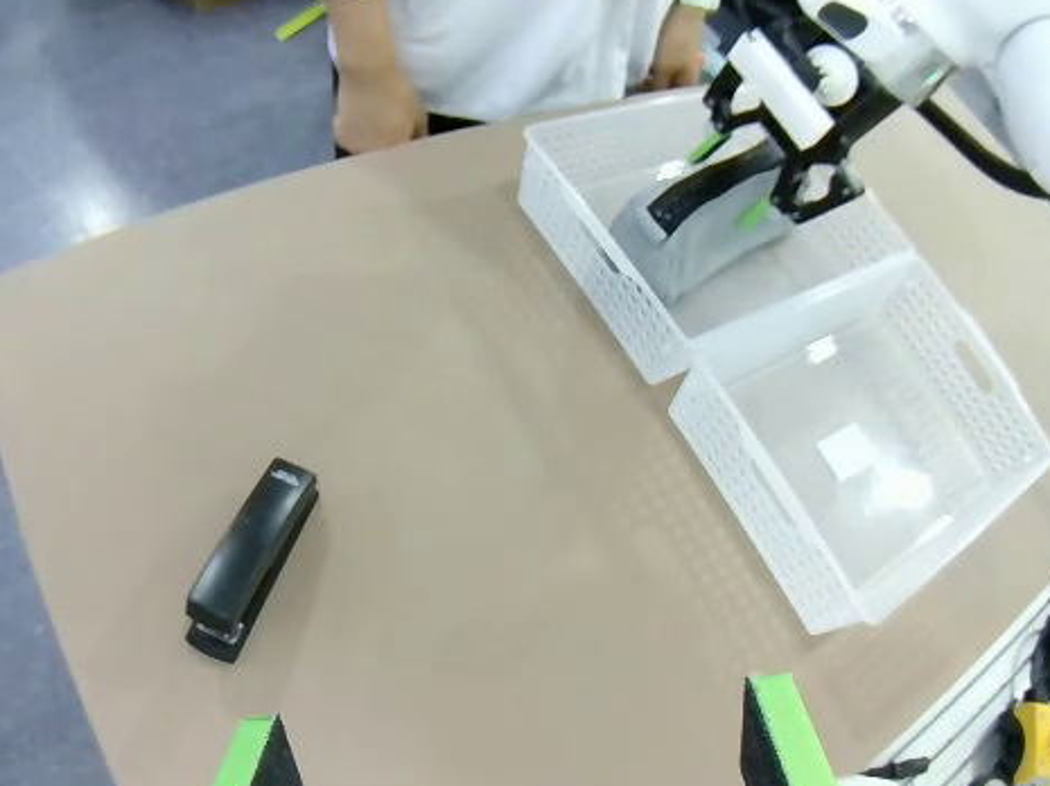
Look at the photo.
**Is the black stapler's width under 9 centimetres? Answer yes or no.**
Yes

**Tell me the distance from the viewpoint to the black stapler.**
The depth is 42.2 centimetres.

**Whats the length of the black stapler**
Probably 11.9 centimetres.

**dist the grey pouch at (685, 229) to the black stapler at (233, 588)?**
About 41.1 centimetres.

